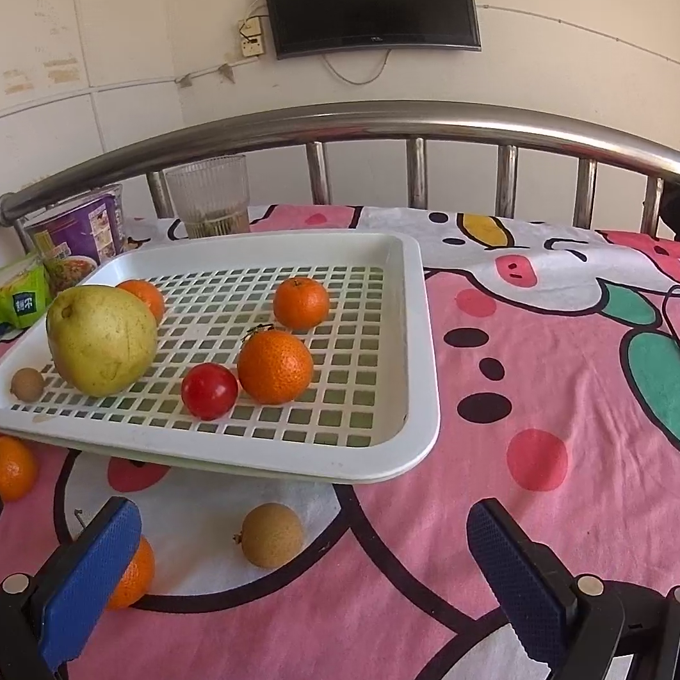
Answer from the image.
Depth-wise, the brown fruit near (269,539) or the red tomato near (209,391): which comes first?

The brown fruit

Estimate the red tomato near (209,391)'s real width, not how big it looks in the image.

Around 29 mm

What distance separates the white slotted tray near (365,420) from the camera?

Around 194 mm

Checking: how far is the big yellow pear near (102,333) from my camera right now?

Around 195 mm

